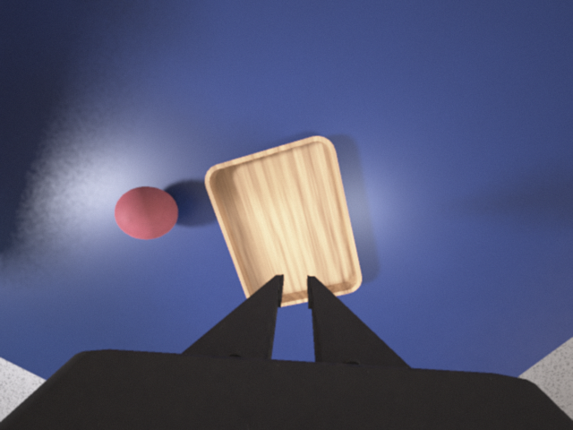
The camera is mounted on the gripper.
**Depth estimate for the point at (132, 198), please. Round it.**
20 cm.

**Depth of the tray at pixel (286, 219) from the viewer? Round it.**
25 cm.

**Distance of the ball at pixel (146, 212) from the lens? Round it.**
20 cm.

**How far is the point at (198, 148) from where the picture was taken? Round it.**
24 cm.

**Judging from the image, how far is the point at (536, 77) from the ball at pixel (146, 212)? Round it.**
39 cm.

**If I drew a straight line from the point at (108, 270) to the tray at pixel (286, 219), how long would it be? Round it.**
25 cm.

**What's the distance from my viewpoint to the point at (159, 287)? Round it.**
29 cm.

**Estimate depth: the point at (300, 223). Round it.**
25 cm.

